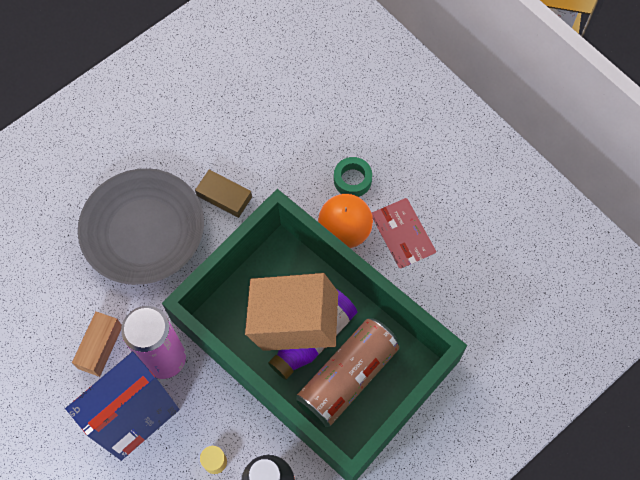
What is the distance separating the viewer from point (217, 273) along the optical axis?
1.138 meters

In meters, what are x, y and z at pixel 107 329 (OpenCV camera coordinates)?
(-0.258, 0.109, 1.127)

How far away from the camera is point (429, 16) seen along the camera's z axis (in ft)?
4.695

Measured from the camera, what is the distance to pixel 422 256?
1.191 meters

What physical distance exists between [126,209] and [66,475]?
1.127 ft

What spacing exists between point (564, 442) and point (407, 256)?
0.818 metres

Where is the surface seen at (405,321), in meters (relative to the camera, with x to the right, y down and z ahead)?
(0.104, 0.099, 1.128)

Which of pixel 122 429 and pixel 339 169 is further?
pixel 339 169

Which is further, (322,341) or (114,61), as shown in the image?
(114,61)

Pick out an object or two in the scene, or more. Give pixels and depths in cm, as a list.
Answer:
- box [123,407]: 96.4 cm
- plate [140,226]: 120.9 cm

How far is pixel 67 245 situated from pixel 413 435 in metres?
0.503

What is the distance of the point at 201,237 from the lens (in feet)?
3.872

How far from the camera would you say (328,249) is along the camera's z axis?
44.72 inches

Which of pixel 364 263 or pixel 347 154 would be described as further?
pixel 347 154

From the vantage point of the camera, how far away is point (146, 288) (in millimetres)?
1181

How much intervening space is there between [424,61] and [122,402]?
2.112 ft

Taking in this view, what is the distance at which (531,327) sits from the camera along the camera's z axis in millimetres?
1154

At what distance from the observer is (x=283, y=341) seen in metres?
1.075
